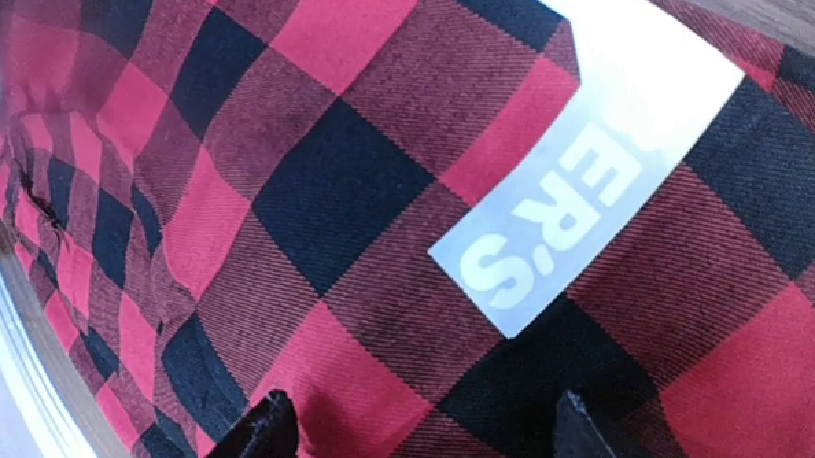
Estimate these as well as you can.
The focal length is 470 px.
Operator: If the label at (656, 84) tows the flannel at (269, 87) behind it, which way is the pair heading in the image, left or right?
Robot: right
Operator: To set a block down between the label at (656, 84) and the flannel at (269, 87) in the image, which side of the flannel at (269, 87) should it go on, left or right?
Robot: right
